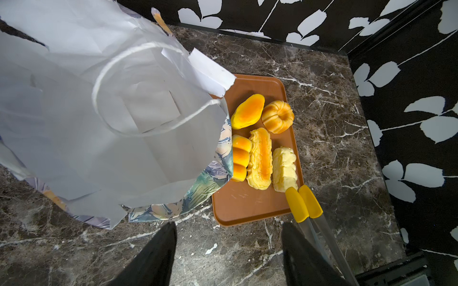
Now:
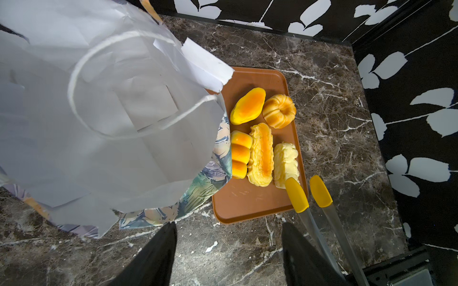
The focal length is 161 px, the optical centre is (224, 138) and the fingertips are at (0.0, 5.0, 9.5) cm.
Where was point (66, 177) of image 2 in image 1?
[78, 174]
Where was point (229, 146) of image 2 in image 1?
[231, 147]
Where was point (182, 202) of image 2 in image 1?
[186, 199]
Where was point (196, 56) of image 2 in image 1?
[202, 64]
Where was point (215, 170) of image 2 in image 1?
[217, 169]
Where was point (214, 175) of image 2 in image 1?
[216, 174]
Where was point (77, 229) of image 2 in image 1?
[91, 220]
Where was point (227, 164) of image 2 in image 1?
[228, 163]
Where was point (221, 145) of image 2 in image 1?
[223, 145]
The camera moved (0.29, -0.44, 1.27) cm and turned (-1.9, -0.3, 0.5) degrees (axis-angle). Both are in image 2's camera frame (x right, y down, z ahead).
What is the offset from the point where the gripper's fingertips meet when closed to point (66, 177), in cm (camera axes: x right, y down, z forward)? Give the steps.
In image 1: (78, 174)
Lens distortion: small
Without the rotation = (78, 174) rotated by (1.9, 0.3, -0.5) degrees = (81, 170)
Disparity in x = 81 − 66 = 15 px
Pixels from centre = 81 − 224 = -143 px
Depth = (focal length × move right − pixels from centre × move ahead) / disparity = (161 × 0.29 − (-143) × 1.27) / 15 = (46.69 − (-181.61)) / 15 = 228.3 / 15 = 15.2 cm
Right of the camera ≈ -15.0 cm
Down from the camera ≈ 3.5 cm
From the fingertips = (right, down, depth) − fingertips = (-15.0, 3.5, 15.2) − (0.0, 5.0, 9.5) = (-15.0, -1.5, 5.7) cm
Would closing now pinch that exact spot? no
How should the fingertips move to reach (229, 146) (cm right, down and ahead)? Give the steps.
In image 1: (231, 147)
Lens distortion: small
Without the rotation = (231, 147) rotated by (1.9, 0.3, -0.5) degrees = (232, 142)
Disparity in y = 142 − 146 = -4 px, too small to triangulate
Depth by eye ≈ 15.6 cm
Right of the camera = (x − centre x) × depth / focal length = (229 − 224) × 15.6 / 161 = 0.5 cm
Down from the camera = (y − centre y) × depth / focal length = (146 − 138) × 15.6 / 161 = 0.8 cm
From the fingertips = (right, down, depth) − fingertips = (0.5, 0.8, 15.6) − (0.0, 5.0, 9.5) = (0.5, -4.2, 6.1) cm
Would closing now pinch that exact spot? no
